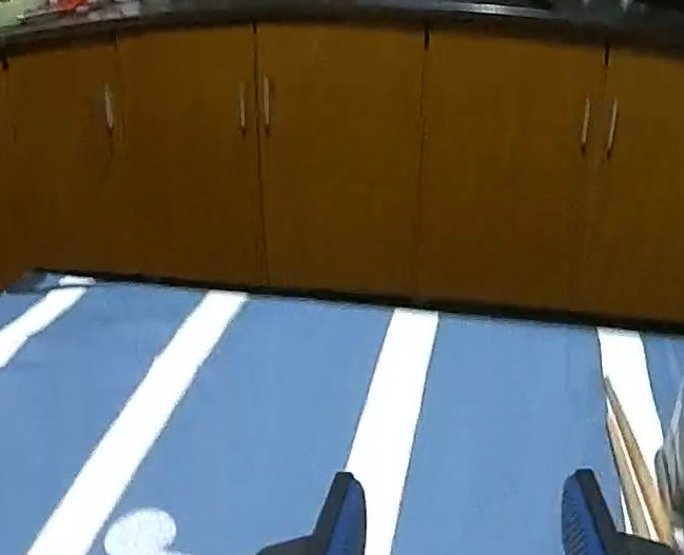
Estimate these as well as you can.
1. Pick the nearer of the surface at column 411, row 323 and the surface at column 32, row 76. Answer in a sentence.
Between the surface at column 411, row 323 and the surface at column 32, row 76, the one more in the foreground is the surface at column 411, row 323.
2. Is the surface at column 338, row 67 in excess of 60cm from the lens? Return a boolean.
True
3. Estimate the true distance between the surface at column 260, row 410 and the surface at column 411, row 323. Answer in centimeters. Answer in a sentence.
As the crow flies, the surface at column 260, row 410 to the surface at column 411, row 323 is 11.8cm.
4. Say which is more distant from the camera: the surface at column 124, row 183 or the surface at column 670, row 358. Answer in a sentence.
Of the surface at column 124, row 183 and the surface at column 670, row 358, the more distant from the viewpoint is the surface at column 124, row 183.
5. Range to the surface at column 248, row 347? Answer in centimeters. Answer in a sentence.
The distance between the camera and the surface at column 248, row 347 comes out to 39.1cm.
6. I'd like the distance from the camera to the surface at column 260, row 410. Answer in centimeters. Answer in a sentence.
Looking through the camera, the surface at column 260, row 410 is about 34.1cm away.
